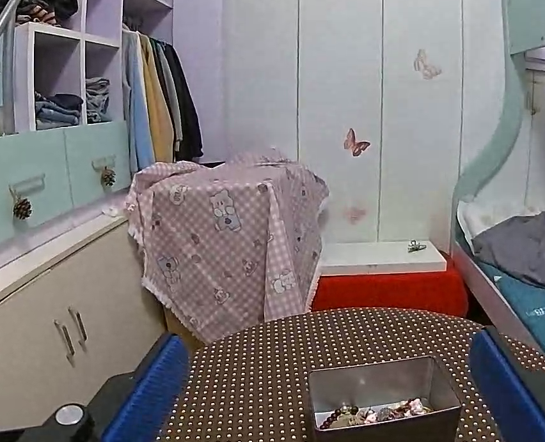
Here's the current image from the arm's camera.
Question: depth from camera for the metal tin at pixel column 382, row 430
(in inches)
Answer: Along the camera's viewing axis, the metal tin at pixel column 382, row 430 is 12.0 inches out.

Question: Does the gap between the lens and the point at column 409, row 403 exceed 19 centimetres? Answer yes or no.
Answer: yes

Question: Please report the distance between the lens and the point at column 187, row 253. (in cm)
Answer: The point at column 187, row 253 has a depth from the camera of 124.9 centimetres.

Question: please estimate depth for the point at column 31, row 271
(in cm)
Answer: Along the camera's viewing axis, the point at column 31, row 271 is 74.8 centimetres out.

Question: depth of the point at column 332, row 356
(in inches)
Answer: The point at column 332, row 356 appears at a camera distance of 20.6 inches.

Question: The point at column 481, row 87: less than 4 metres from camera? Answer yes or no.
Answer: yes

